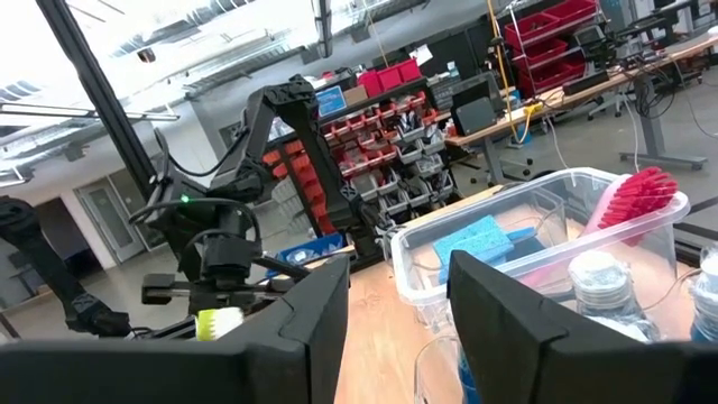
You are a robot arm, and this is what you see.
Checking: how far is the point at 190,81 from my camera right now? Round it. 16 feet
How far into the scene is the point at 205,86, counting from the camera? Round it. 16 feet
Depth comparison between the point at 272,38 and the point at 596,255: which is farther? the point at 272,38
